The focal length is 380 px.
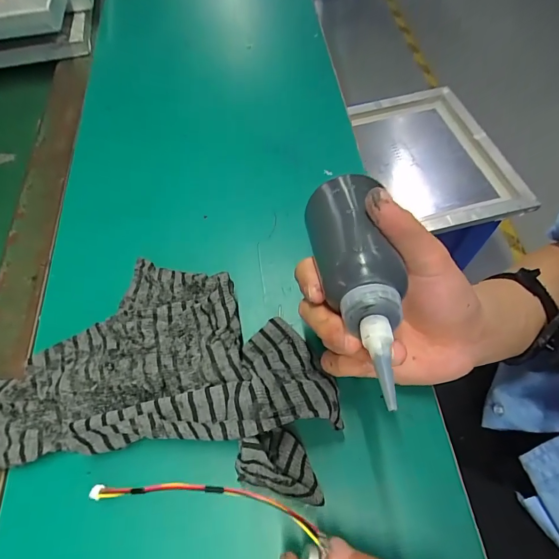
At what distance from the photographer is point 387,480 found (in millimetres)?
257

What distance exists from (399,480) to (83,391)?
23.0cm

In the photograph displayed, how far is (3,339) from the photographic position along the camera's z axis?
0.307m

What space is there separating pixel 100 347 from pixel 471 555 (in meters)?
0.284

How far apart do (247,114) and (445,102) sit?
56.0 centimetres

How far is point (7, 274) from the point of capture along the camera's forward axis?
1.114 feet

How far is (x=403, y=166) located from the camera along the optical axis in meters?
0.878

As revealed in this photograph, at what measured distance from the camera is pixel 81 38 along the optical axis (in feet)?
1.614

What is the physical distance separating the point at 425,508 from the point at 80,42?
2.068 ft

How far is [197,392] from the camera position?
247 mm

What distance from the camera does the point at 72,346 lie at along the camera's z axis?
0.288 metres

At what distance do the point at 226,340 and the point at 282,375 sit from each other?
0.048 m

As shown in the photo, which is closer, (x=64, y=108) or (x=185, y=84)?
(x=64, y=108)

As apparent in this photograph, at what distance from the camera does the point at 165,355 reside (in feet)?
0.903

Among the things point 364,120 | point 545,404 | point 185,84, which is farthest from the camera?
point 185,84

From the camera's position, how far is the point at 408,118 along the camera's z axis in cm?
95.9

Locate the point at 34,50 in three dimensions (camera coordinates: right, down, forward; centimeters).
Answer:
(-31.6, -29.5, 48.6)

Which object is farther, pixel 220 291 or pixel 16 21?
pixel 16 21

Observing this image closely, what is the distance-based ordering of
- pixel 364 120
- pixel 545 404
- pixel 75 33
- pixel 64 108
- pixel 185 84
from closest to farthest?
pixel 545 404, pixel 64 108, pixel 75 33, pixel 364 120, pixel 185 84

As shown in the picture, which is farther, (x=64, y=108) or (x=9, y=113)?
(x=9, y=113)

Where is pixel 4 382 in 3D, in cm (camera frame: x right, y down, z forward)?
(-20.9, 7.8, 28.7)

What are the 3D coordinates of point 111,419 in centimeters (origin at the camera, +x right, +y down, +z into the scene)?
(-10.7, 8.9, 24.0)

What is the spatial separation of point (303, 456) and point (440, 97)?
3.344 ft
